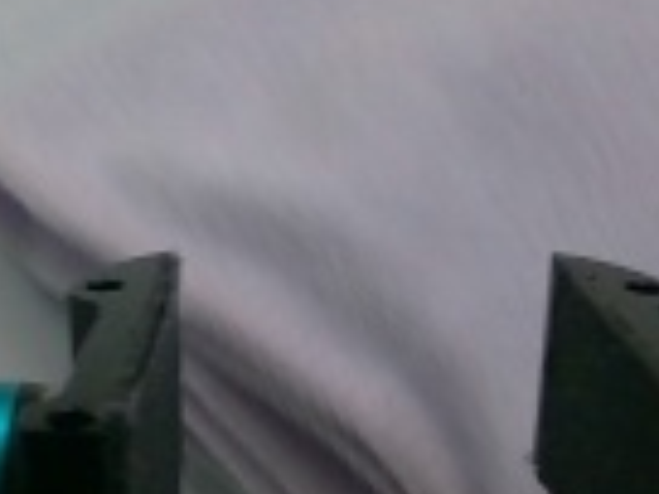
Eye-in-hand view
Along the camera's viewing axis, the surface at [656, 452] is 7.9 cm out.
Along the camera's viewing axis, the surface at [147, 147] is 16.0 cm out.
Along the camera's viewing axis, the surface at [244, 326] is 12.7 cm out.
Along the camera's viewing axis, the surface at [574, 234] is 16.5 cm out.
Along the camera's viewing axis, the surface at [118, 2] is 19.3 cm out.
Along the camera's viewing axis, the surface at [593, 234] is 16.7 cm out.
